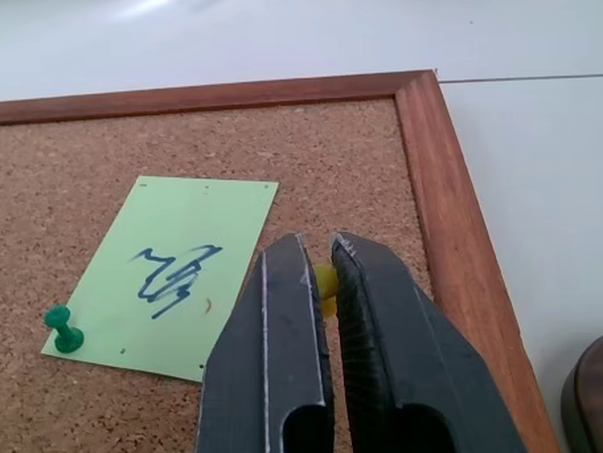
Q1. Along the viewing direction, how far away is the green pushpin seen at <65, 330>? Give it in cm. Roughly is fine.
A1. 13 centimeters

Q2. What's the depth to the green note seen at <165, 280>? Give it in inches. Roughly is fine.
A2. 6 inches

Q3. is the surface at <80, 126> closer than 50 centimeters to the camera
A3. yes

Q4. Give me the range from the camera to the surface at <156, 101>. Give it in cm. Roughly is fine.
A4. 22 centimeters

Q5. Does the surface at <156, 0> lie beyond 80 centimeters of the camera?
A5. no

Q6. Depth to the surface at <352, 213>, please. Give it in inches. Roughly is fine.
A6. 7 inches

